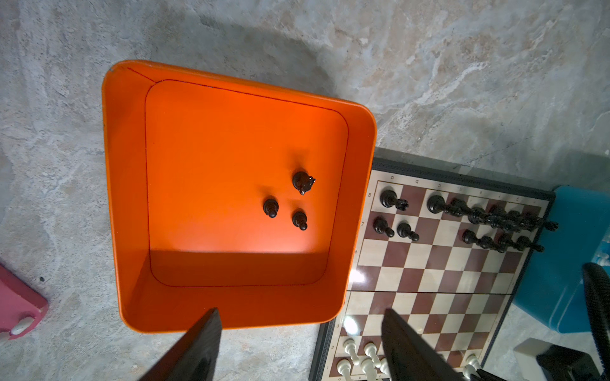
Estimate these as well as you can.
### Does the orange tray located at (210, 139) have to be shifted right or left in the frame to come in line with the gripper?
Right

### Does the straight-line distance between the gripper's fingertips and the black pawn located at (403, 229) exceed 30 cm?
Nope

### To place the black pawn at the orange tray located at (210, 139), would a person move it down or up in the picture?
Up

